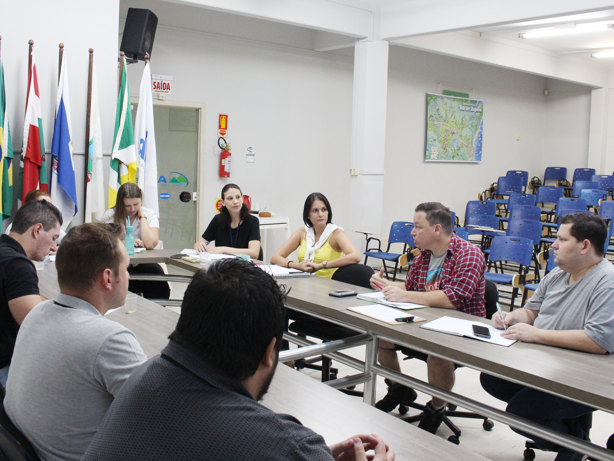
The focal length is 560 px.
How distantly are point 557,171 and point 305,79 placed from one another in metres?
6.35

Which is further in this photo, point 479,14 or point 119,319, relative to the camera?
point 479,14

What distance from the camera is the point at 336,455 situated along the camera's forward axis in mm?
1155

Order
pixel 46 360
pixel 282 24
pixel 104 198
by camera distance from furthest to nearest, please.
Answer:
pixel 282 24 → pixel 104 198 → pixel 46 360

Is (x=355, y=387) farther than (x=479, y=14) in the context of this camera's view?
No

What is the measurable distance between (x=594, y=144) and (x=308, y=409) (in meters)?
11.3

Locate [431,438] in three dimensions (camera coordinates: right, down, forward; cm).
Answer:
(33, 56, 150)

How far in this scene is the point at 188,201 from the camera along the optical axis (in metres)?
6.68

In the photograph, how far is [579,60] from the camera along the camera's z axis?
10.5m

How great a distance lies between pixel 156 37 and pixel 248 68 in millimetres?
1225

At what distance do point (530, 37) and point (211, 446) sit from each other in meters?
9.13

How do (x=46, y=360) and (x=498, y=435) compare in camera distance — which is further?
(x=498, y=435)

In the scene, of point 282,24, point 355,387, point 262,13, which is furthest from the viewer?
point 282,24

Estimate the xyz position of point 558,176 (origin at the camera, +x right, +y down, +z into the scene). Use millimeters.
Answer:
(5033, -1072, 11211)

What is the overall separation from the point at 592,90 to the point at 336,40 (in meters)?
6.64

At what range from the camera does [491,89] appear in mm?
10230

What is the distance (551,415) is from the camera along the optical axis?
2126mm

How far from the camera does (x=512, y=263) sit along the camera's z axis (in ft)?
26.2

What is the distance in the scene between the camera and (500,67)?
406 inches

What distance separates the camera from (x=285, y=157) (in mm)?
7428

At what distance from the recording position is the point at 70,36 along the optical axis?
15.3 ft

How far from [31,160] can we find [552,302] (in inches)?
153

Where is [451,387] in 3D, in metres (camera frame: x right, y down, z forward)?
(0.73, 0.80, 2.84)
